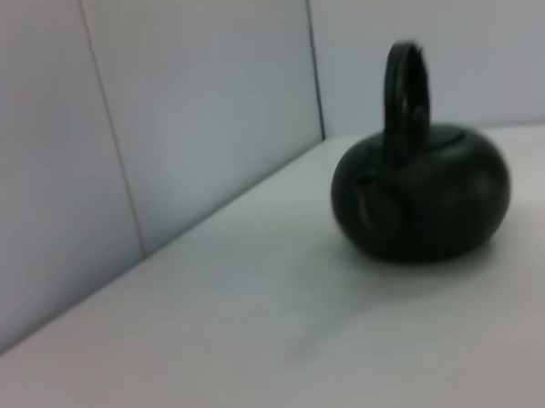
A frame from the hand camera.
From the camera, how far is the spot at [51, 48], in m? The depth is 0.443 meters.
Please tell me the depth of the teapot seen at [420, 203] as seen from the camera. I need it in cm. Estimated at 38.2 centimeters.
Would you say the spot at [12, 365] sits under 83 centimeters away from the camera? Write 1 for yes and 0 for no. 1
